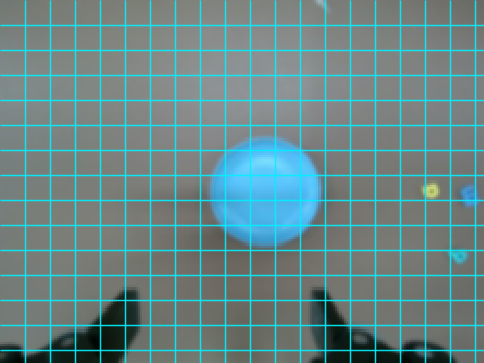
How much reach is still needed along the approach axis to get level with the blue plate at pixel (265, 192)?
0.378 m
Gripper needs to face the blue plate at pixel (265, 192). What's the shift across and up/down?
Right by 0.048 m, then up by 0.015 m
